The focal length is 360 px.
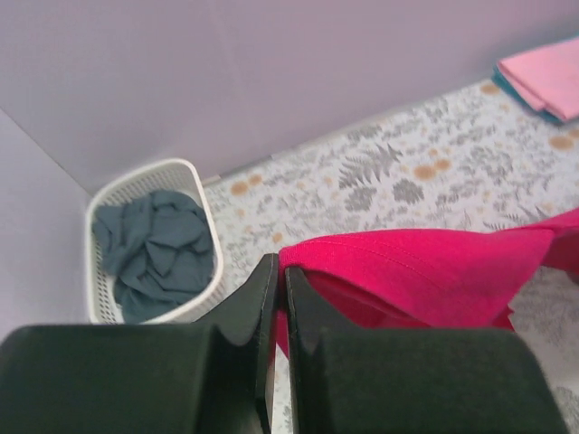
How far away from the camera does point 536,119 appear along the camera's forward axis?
2.364 ft

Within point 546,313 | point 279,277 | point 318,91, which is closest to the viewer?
point 279,277

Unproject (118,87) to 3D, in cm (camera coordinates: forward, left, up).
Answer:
(61.1, 28.4, 23.1)

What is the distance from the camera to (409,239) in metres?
0.148

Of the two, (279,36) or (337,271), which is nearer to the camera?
(337,271)

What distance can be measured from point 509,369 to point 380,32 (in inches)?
30.29

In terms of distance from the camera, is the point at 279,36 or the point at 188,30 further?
the point at 279,36

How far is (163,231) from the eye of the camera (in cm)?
68.5

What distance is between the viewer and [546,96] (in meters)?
0.696

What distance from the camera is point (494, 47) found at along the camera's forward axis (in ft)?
2.590

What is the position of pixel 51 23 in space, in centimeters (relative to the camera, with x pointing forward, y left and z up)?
(51.2, 33.8, 28.8)

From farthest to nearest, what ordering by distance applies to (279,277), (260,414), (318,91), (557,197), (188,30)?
(318,91) > (557,197) > (188,30) > (279,277) > (260,414)

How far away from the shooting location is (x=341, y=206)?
0.699m

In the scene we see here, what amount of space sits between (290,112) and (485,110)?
423 millimetres

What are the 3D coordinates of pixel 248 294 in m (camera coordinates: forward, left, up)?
(0.099, 0.009, -0.021)

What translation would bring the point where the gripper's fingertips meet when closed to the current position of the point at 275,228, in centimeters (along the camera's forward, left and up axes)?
(55.4, 1.2, 0.2)

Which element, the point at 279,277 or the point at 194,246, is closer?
the point at 279,277

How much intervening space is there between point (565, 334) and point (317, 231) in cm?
40.7

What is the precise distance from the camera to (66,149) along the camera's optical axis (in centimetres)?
66.7

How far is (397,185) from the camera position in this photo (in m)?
0.701

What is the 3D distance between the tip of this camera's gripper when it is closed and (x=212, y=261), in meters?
0.538

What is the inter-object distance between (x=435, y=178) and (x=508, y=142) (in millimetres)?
172

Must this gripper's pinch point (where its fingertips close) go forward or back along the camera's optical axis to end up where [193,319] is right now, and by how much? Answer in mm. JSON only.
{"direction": "forward", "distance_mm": 439}

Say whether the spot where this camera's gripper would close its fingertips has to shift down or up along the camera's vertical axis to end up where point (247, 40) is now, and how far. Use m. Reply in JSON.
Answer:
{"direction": "up", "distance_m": 0.333}

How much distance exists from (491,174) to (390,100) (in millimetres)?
283

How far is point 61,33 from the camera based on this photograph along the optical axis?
0.524m

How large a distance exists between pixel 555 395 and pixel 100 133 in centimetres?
83.2
